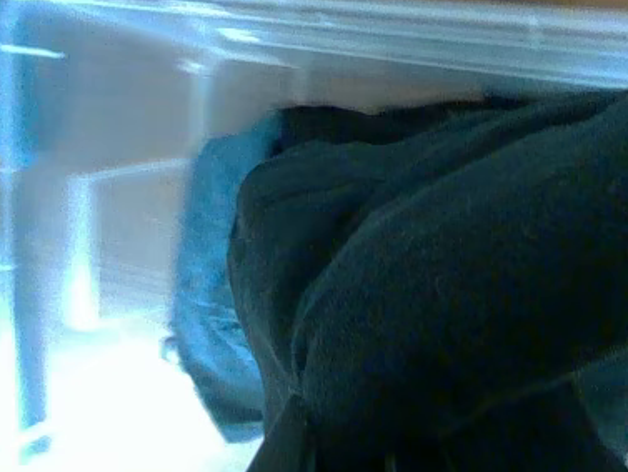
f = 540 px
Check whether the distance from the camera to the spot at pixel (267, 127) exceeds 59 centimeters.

no

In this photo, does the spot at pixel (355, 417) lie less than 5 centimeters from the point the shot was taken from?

no

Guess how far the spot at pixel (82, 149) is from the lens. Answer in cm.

approximately 30.0 centimeters

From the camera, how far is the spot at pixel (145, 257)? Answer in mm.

approximately 370 millimeters

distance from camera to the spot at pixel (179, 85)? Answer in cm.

approximately 34.8 centimeters

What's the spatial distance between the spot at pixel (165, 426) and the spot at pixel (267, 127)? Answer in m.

approximately 0.278 meters

